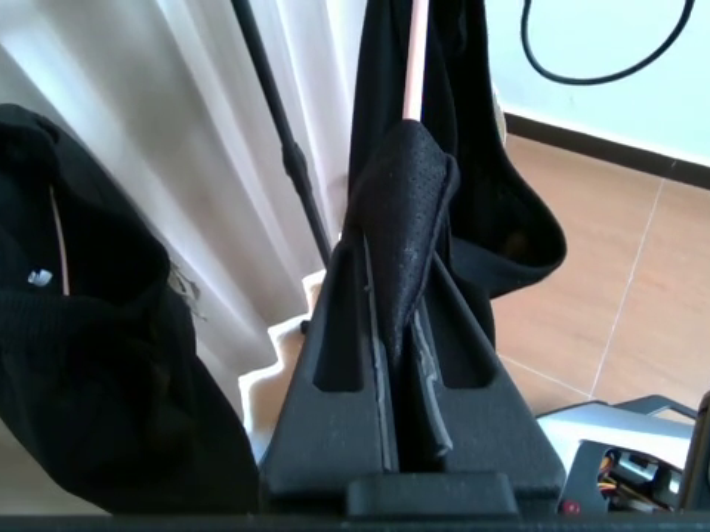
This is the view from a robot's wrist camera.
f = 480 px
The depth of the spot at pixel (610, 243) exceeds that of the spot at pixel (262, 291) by 0.23m.
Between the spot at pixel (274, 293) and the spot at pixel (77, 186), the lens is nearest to the spot at pixel (77, 186).
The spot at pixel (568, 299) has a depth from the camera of 1.38m.
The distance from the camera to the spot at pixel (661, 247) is 1.41m.
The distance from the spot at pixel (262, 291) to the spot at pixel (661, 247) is 1.15m.
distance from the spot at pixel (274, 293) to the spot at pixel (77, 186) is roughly 0.83m
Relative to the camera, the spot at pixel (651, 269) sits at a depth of 1.38m.
